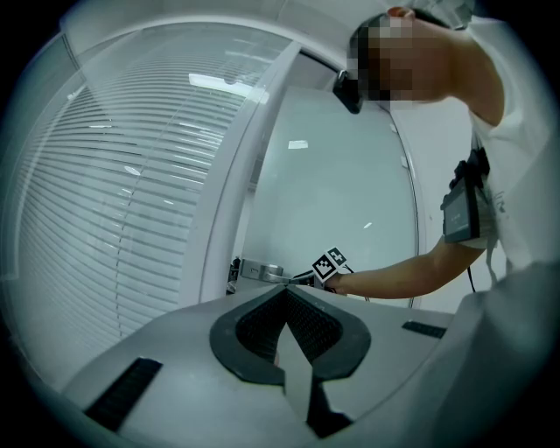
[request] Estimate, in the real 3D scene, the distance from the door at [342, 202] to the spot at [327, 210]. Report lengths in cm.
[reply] 8.6
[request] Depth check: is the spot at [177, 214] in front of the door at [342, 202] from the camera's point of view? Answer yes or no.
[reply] yes
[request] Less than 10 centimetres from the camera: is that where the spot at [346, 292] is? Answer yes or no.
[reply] no
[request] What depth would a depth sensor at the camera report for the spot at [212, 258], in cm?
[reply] 20.3
